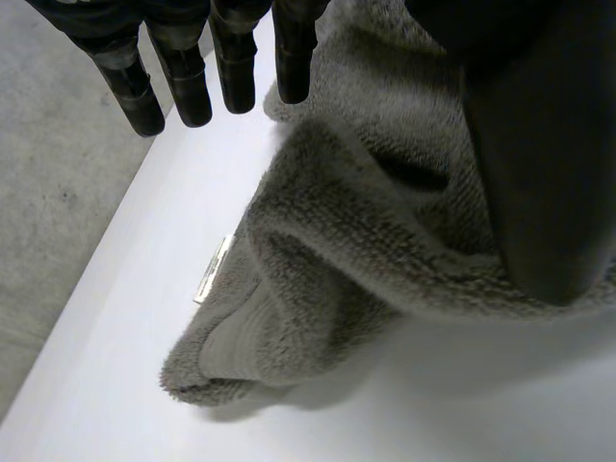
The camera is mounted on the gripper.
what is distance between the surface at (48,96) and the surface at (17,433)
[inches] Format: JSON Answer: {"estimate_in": 19.6}
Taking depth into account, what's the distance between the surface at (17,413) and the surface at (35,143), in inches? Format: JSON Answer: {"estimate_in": 15.2}
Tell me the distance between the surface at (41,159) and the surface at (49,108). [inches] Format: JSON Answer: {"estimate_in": 3.7}
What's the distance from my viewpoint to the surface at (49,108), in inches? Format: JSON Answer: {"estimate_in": 24.0}
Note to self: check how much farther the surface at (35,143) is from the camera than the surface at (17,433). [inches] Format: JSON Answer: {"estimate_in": 6.5}
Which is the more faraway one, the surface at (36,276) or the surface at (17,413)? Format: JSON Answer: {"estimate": "surface at (36,276)"}
